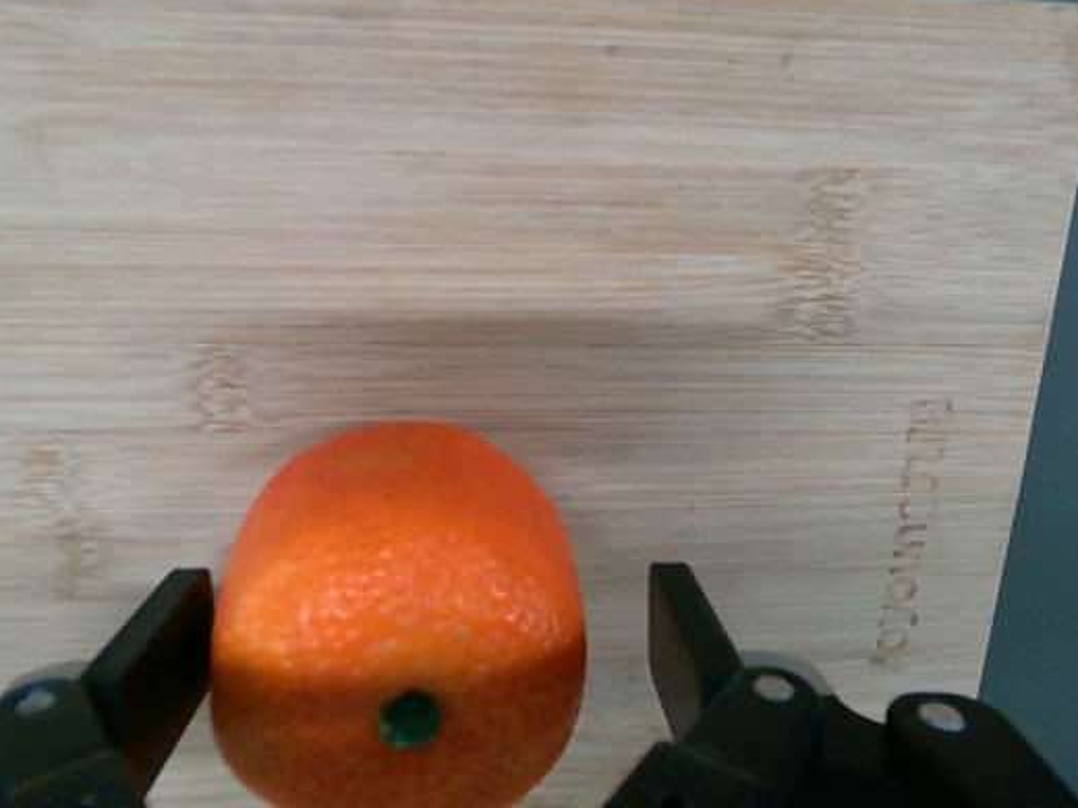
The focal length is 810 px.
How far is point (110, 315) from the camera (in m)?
0.156
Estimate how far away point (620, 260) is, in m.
0.163
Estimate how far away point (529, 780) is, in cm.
12.8
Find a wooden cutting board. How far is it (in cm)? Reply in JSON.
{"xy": [173, 216], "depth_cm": 15.3}
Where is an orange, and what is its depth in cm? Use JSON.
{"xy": [399, 637], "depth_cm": 11.5}
